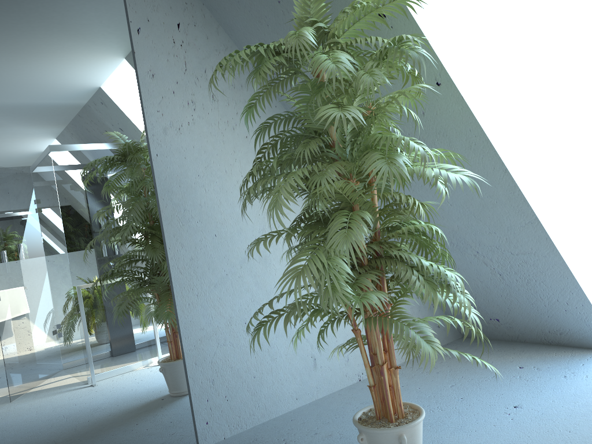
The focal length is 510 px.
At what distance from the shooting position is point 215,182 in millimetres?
2856

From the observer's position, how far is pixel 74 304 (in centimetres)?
238

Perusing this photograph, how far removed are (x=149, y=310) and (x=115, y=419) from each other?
1.73 ft

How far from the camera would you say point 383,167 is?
1.61 m

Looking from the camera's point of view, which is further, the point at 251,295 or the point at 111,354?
the point at 251,295

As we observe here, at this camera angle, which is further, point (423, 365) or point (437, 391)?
point (423, 365)

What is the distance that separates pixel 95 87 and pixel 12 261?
928mm

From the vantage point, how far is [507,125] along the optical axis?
8.54 ft

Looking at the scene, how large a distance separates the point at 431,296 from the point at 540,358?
183 centimetres

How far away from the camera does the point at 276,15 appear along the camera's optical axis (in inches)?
106

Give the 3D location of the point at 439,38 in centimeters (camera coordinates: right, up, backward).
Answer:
(66, 84, -235)

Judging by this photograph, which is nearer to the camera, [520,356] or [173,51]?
[173,51]

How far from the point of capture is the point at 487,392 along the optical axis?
2.76 meters

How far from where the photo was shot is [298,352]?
3061 millimetres

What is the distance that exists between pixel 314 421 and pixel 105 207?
1563 millimetres

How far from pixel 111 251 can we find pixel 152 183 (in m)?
0.41

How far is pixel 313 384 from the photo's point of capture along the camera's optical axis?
3.10 meters

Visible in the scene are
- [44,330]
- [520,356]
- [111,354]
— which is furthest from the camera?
[520,356]

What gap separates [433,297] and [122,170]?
5.42ft

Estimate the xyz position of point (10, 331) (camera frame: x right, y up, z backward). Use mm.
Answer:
(-1237, -474, -2219)

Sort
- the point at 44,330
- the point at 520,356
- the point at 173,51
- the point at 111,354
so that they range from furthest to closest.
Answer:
the point at 520,356 > the point at 173,51 > the point at 111,354 > the point at 44,330

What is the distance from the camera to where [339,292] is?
1621 millimetres

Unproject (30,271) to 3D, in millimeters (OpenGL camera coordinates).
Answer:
(-1186, -221, -2289)
